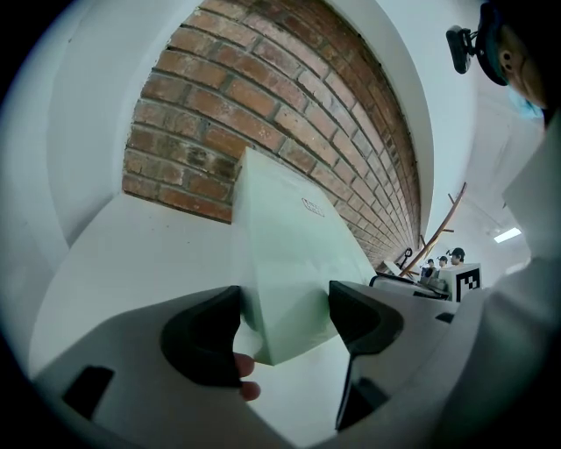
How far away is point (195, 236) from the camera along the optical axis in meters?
0.271

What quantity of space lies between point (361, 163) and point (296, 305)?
52.1 cm

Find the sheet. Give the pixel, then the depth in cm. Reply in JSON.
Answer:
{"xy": [294, 255], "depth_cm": 10.1}

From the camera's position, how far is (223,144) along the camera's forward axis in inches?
10.14

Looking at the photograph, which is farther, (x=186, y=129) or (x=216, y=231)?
(x=216, y=231)

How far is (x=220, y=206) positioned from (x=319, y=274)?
1.050 ft

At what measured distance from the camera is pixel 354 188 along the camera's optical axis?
48.1 cm

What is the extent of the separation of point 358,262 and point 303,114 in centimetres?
34.2

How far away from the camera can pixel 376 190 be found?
0.545 metres

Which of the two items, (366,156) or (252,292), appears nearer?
(252,292)

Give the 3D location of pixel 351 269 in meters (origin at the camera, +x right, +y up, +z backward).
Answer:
(0.074, -0.051, -0.127)

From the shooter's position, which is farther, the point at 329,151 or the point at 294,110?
the point at 329,151

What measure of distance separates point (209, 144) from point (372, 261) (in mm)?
1559

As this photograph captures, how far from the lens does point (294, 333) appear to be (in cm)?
6.5

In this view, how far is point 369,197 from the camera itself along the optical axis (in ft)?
1.812

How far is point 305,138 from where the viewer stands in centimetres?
31.1

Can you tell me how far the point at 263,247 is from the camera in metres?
0.092

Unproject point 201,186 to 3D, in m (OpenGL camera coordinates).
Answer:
(-0.197, 0.087, -0.291)
